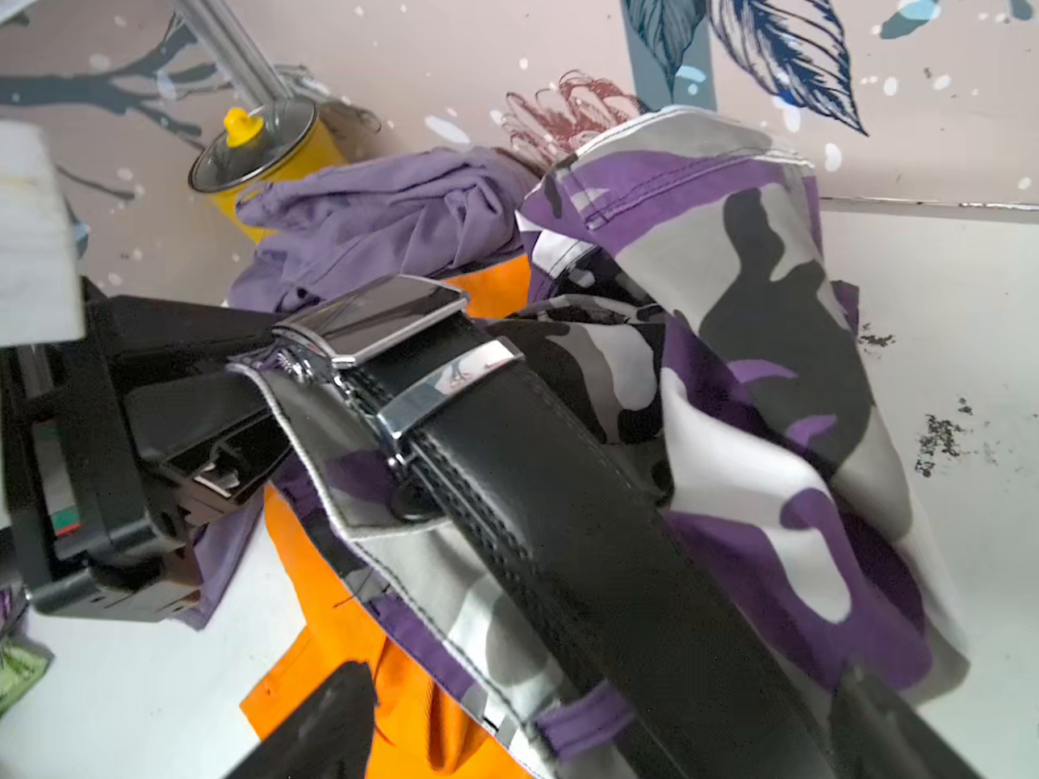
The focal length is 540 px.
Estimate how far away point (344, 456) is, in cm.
15.1
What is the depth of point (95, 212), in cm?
63.8
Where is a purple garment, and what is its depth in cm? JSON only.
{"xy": [413, 212], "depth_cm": 56.6}
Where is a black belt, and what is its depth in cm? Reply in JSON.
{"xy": [629, 613], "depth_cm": 12.9}
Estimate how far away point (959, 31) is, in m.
0.427
